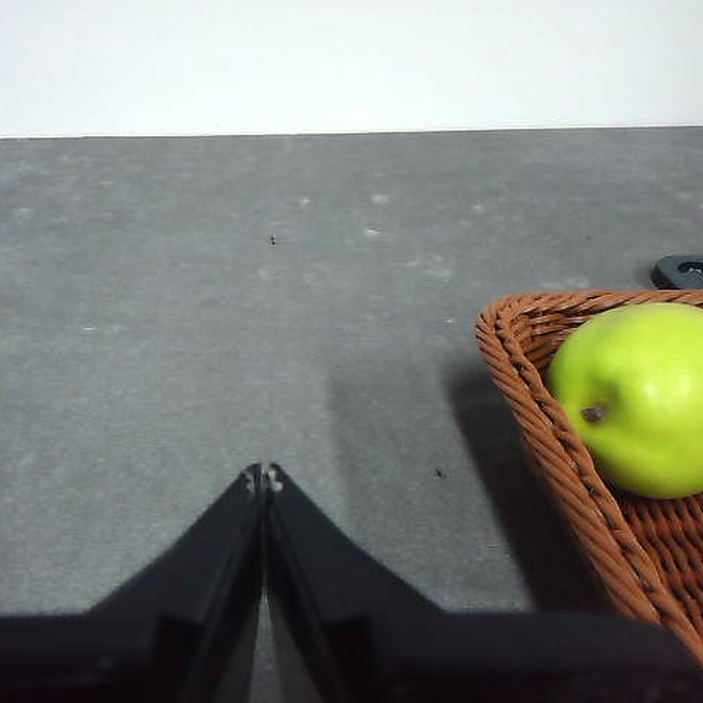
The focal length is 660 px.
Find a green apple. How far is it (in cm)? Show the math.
Pixel: (634, 377)
Endpoints: (634, 305), (634, 491)
Apparent size = 491 − 305 = 186 px
Physical size ≈ 7.0 cm
Distance from the camera = focal length × physical size / apparent size = 660 × 7.0 / 186 = 24.8 cm
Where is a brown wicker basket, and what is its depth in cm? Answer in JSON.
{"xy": [627, 535], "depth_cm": 18.5}
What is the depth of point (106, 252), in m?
0.493
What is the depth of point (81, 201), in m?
0.579
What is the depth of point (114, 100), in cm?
71.1
